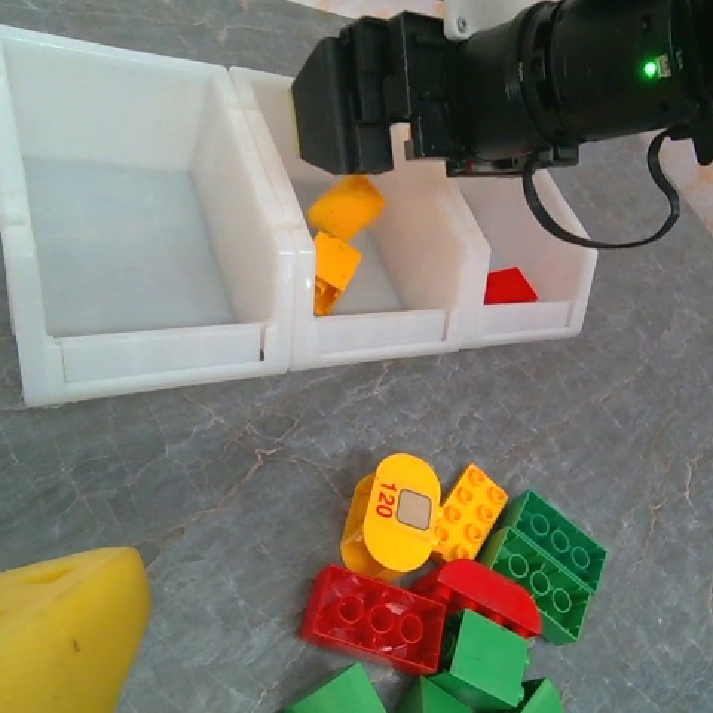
### Wiping the photo from its left edge toward its right edge, which gets reached sooner, the green brick near (554, 565) or the red brick near (376, 615)? Answer in JSON.
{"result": "the red brick"}

### If the green brick near (554, 565) were packed so it is in the same image column as the red brick near (376, 615), would that mean pushing it right? Answer in JSON.
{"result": "no"}

